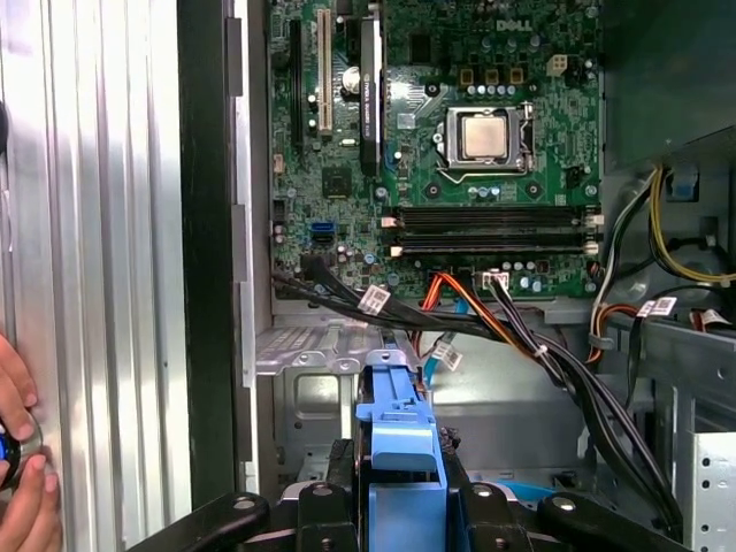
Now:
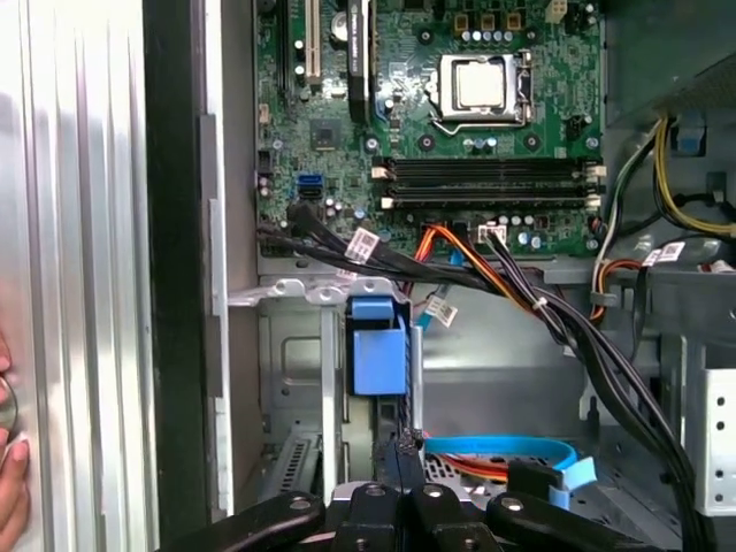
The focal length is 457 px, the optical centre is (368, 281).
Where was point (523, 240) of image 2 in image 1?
[525, 284]
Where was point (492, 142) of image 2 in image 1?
[496, 190]
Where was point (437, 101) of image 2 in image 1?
[443, 151]
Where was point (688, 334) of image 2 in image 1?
[679, 386]
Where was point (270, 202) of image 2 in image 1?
[284, 248]
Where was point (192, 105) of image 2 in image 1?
[225, 199]
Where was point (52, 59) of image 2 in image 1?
[75, 108]
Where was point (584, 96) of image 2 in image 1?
[584, 145]
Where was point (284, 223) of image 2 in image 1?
[298, 269]
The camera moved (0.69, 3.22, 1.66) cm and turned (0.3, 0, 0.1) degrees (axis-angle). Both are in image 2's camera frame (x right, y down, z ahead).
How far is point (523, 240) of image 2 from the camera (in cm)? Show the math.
Same point in image 1: (525, 284)
Lens distortion: small
Without the rotation = (525, 284) rotated by (-0.3, 0, -0.1) degrees = (525, 286)
Shift in y = 286 − 240 = 46 px
Pixels from centre = 286 − 281 = 5 px
Depth = (focal length × move down − pixels from centre × move ahead) / shift = (457 × 3.22 − 5 × 1.66) / 46 = (1471.54 − 8.3) / 46 = 1463.24 / 46 = 31.8 cm
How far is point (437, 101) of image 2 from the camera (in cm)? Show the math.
Same point in image 1: (443, 151)
Lens distortion: small
Without the rotation = (443, 151) rotated by (-0.3, 0, -0.1) degrees = (443, 153)
Shift in y = 153 − 101 = 52 px
Pixels from centre = 153 − 281 = -128 px
Depth = (focal length × move down − pixels from centre × move ahead) / shift = (457 × 3.22 − (-128) × 1.66) / 52 = (1471.54 − (-212.48)) / 52 = 1684.02 / 52 = 32.4 cm
